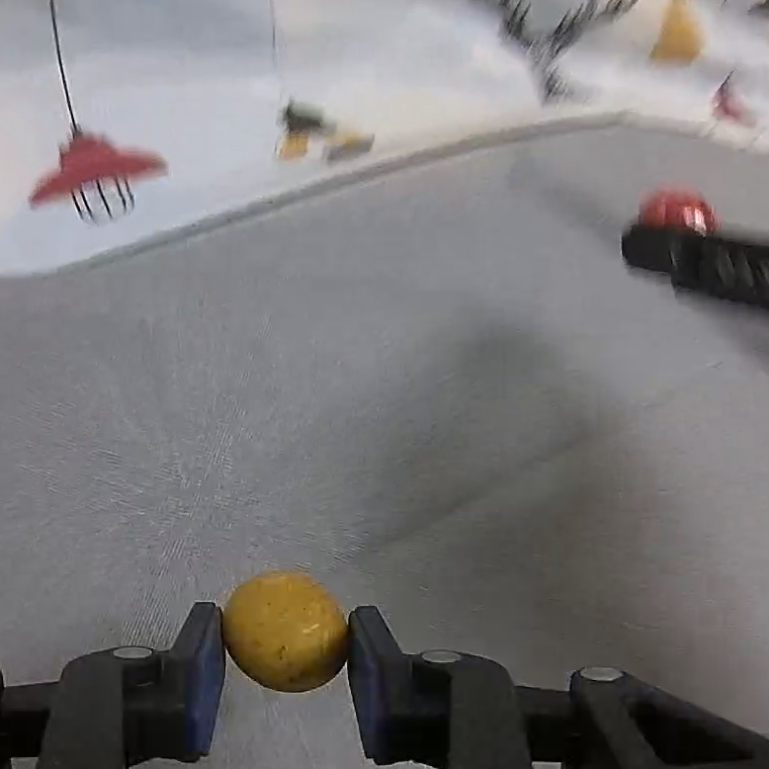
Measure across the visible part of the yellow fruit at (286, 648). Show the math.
Actual span ≈ 2.4 cm
Edges: (286, 570), (286, 693)
Apparent span = 693 − 570 = 123 px
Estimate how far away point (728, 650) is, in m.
0.240
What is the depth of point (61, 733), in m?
0.078
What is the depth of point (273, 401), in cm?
30.0
